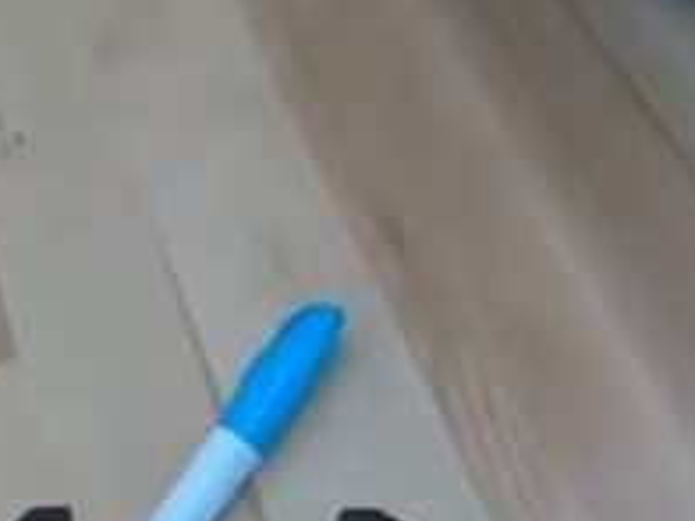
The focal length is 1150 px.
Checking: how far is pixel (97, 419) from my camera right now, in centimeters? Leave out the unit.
26.4

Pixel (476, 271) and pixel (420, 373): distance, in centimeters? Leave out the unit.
2.9

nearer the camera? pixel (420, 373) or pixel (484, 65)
pixel (420, 373)

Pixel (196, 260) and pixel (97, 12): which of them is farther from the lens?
pixel (97, 12)

